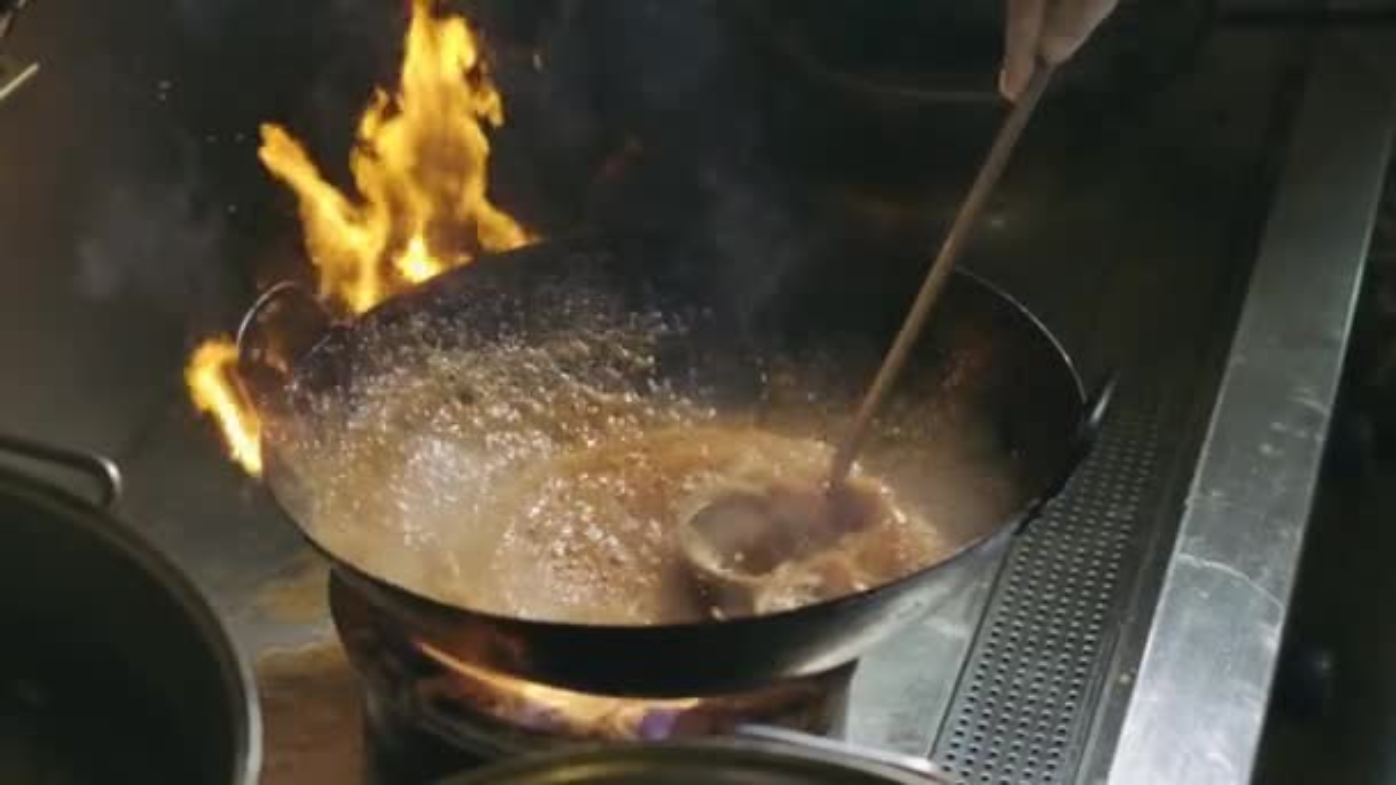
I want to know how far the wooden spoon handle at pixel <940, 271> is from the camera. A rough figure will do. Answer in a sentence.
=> From the lens, the wooden spoon handle at pixel <940, 271> is about 124 centimeters away.
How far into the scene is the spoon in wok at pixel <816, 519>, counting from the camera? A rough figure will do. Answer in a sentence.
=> The z-distance from the camera to the spoon in wok at pixel <816, 519> is 130 centimeters.
